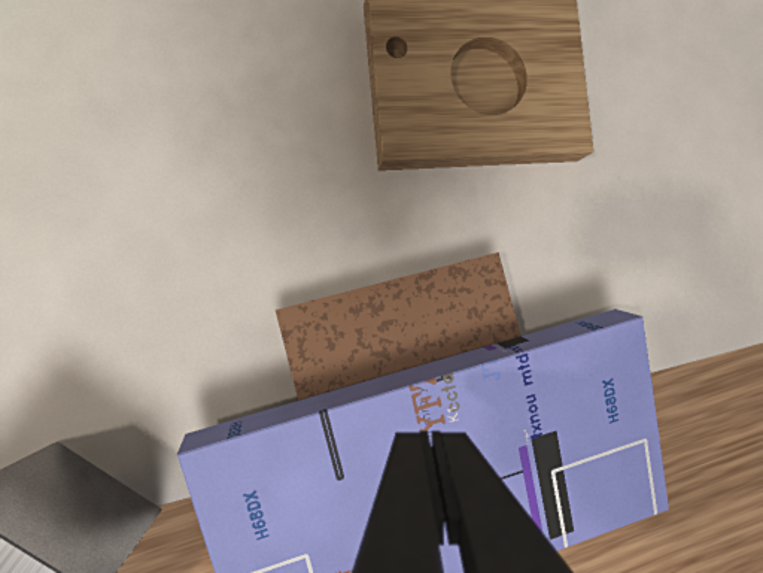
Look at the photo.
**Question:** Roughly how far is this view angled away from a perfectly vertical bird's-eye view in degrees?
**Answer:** about 9 deg

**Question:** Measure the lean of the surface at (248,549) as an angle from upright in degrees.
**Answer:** about 78 deg

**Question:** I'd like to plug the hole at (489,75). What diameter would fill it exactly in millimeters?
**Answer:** about 32 mm

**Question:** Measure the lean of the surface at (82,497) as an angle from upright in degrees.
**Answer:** about 0 deg

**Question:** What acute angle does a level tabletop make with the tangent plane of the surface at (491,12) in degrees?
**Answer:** about 0 deg

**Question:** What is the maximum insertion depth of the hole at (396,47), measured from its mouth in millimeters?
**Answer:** about 9 mm

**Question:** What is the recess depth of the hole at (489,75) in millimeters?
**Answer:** about 9 mm

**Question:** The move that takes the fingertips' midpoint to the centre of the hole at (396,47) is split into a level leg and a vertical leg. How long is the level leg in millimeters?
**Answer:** about 131 mm

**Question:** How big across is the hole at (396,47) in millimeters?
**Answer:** about 9 mm

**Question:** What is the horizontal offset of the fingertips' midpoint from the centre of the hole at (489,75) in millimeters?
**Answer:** about 130 mm

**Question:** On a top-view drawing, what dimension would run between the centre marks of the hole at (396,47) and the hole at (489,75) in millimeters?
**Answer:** about 38 mm

